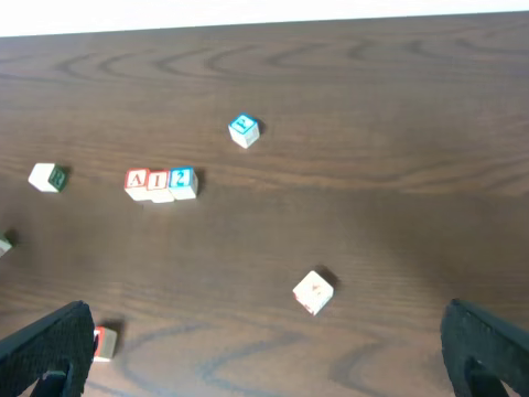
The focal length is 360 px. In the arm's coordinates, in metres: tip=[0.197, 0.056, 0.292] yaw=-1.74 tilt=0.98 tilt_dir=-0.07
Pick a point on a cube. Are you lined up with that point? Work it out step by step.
Cube: at (245, 132)
Going straight down, the gripper lands at: (307, 389)
Gap right in the picture ≈ -0.065 m
Gap up in the picture ≈ 0.307 m
Picture right, in the arm's axes = (cos(yaw), sin(yaw)) = (cos(-1.74), sin(-1.74)) = (-0.168, -0.986)
Picture up, in the arm's axes = (-sin(yaw), cos(yaw)) = (0.986, -0.168)
Move = gap right × picture right + gap up × picture up = -0.065 × (-0.168, -0.986) + 0.307 × (0.986, -0.168) = (0.314, 0.013) m
Goal = tip + move = (0.197, 0.056) + (0.314, 0.013) = (0.511, 0.069) m
Distance to move = √(0.314² + 0.013²) = 0.314 m
Lined up (within 0.02 m)? 0.314 ≥ 0.02, so no
